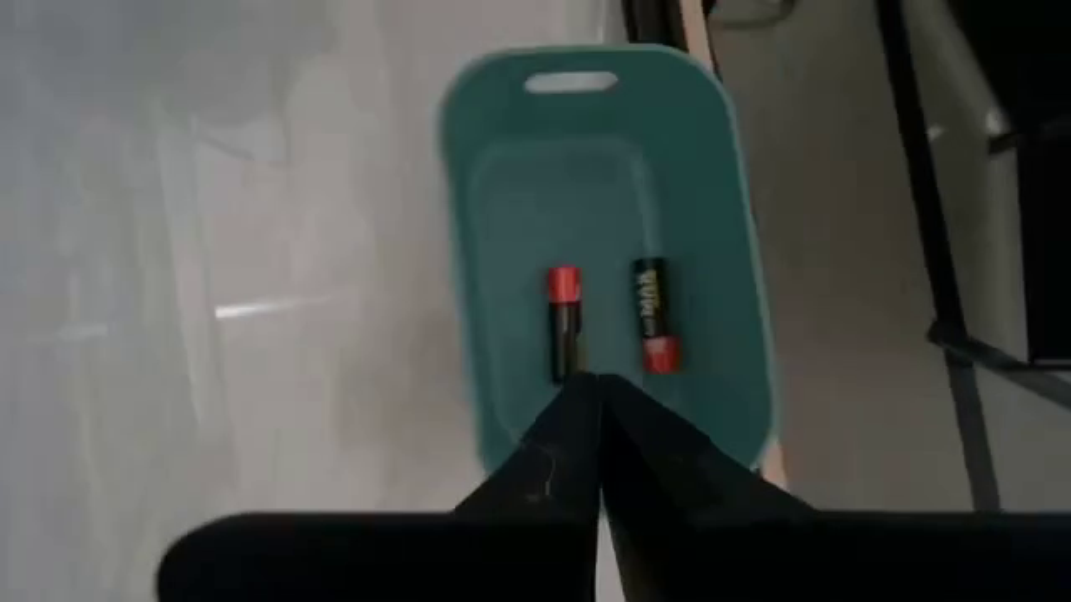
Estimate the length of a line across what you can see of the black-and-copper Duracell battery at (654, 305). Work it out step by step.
Physical size ≈ 4.8 cm
Edge pixels: (647, 257), (664, 373)
Size in the image = √((664 − 647)² + (373 − 257)²) = 117 px
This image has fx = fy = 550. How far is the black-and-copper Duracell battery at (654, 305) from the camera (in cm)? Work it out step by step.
Distance from the camera = focal length × physical size ÷ size in the image = 550 × 4.8 ÷ 117 = 22.6 cm
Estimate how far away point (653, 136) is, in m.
0.217
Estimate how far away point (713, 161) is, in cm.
20.0
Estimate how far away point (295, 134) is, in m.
0.220
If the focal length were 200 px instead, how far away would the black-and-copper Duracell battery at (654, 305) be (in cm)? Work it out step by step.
Distance from the camera = focal length × physical size ÷ size in the image = 200 × 4.8 ÷ 117 = 8.2 cm
